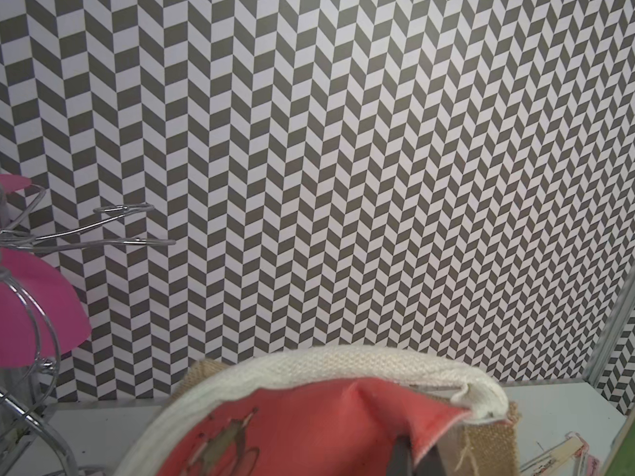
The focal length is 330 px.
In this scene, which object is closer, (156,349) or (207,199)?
(207,199)

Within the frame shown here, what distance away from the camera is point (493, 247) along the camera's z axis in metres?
0.59

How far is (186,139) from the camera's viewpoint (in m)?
0.49

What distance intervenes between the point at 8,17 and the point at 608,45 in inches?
32.00

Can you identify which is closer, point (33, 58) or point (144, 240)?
point (33, 58)

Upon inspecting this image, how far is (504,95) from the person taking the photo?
1.655ft

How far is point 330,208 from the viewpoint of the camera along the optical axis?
0.54m

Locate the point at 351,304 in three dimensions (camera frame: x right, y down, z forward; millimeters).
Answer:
(67, 118, 600)

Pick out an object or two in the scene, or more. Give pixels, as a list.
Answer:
- white band (347, 365)

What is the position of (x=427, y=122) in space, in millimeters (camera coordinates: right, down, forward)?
(182, -176, 512)

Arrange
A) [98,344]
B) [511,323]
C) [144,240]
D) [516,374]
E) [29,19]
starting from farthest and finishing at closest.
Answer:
1. [516,374]
2. [511,323]
3. [98,344]
4. [144,240]
5. [29,19]

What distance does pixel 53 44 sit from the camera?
1.472 ft

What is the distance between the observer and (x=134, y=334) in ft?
1.90

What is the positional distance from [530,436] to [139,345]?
0.72 metres

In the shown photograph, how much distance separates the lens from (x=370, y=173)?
0.53 metres

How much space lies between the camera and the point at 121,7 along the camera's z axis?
0.44m

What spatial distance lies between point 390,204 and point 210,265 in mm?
301

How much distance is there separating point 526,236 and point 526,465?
0.41 metres
